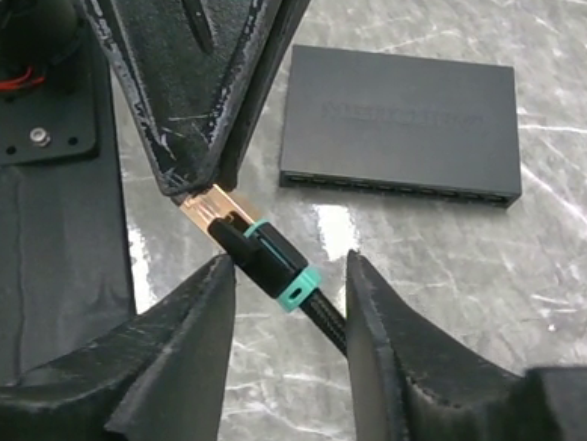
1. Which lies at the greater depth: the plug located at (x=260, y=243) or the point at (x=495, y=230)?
point at (x=495, y=230)
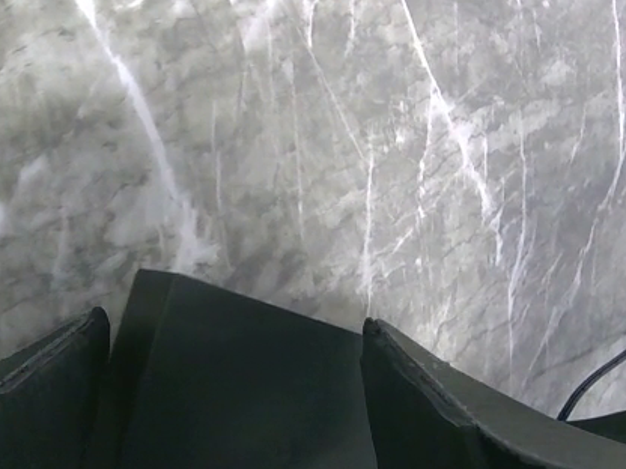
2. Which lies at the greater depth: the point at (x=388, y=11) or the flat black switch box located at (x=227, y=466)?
point at (x=388, y=11)
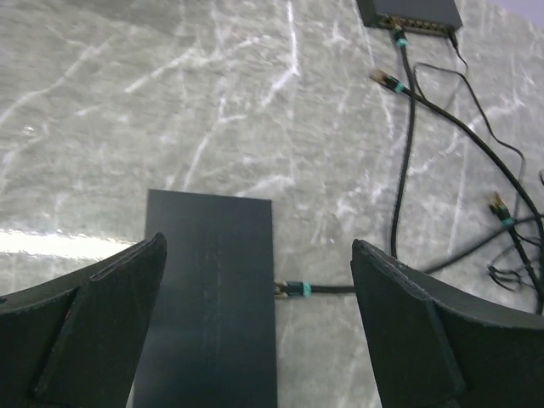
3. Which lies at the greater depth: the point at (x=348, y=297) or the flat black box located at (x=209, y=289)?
point at (x=348, y=297)
